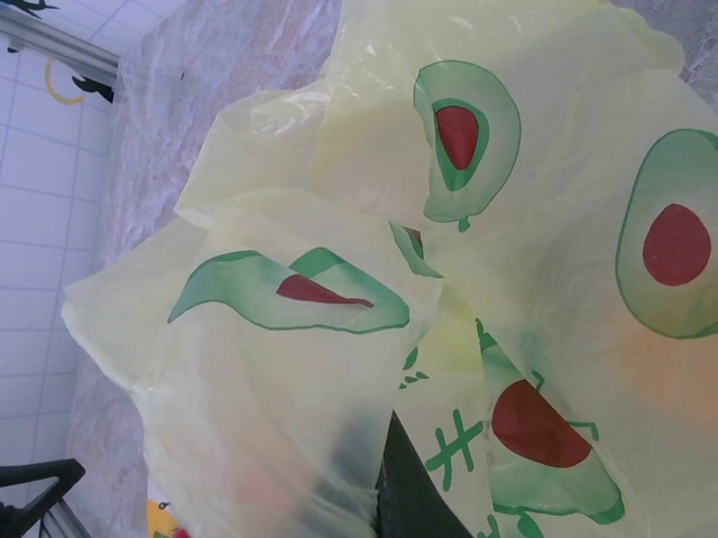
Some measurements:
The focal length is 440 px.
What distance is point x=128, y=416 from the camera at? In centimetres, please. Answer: 53.1 centimetres or so.
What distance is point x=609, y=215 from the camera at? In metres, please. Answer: Roughly 0.183 metres from the viewpoint.
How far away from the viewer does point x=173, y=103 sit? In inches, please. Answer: The depth is 21.5 inches.
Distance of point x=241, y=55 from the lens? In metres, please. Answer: I'd estimate 0.447 metres.
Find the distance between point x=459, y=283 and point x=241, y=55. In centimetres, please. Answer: About 37.6 centimetres apart.
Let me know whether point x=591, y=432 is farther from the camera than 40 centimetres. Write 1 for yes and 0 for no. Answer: 0
